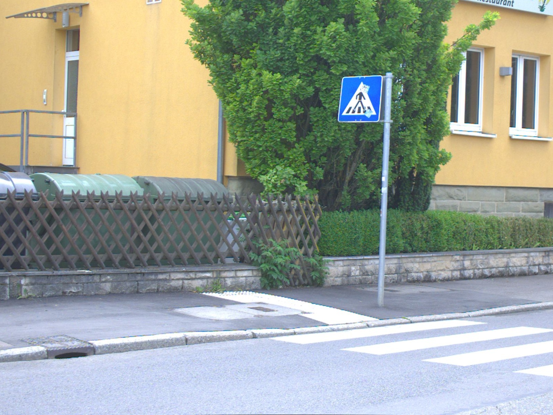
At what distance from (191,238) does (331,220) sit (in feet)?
9.01

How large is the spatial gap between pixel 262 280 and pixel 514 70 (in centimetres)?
831

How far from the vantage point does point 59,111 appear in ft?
75.8

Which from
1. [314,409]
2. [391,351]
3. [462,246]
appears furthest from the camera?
[462,246]

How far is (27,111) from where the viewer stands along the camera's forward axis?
24.3m

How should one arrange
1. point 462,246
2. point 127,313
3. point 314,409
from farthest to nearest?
point 462,246 → point 127,313 → point 314,409

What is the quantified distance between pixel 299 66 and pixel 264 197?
2756 millimetres

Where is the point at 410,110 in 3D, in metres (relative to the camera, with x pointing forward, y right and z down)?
(16.82, 1.91, -1.37)

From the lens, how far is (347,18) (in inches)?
641

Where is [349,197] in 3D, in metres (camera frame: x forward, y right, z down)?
(17.88, 1.11, -0.15)

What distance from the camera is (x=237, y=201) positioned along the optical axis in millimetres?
15518

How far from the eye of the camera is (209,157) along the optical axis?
62.3 ft

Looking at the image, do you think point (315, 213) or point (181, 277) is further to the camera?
point (315, 213)

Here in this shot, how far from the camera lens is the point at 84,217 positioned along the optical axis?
560 inches

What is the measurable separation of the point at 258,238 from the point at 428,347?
411 cm

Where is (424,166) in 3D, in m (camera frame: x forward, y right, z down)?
(17.81, 2.23, -0.61)

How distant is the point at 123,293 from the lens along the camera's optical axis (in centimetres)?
1421

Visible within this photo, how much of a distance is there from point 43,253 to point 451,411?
6411mm

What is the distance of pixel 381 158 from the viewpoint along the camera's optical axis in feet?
59.5

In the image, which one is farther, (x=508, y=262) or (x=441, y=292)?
(x=508, y=262)

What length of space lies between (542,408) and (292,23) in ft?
28.5

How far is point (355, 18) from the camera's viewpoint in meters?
16.2
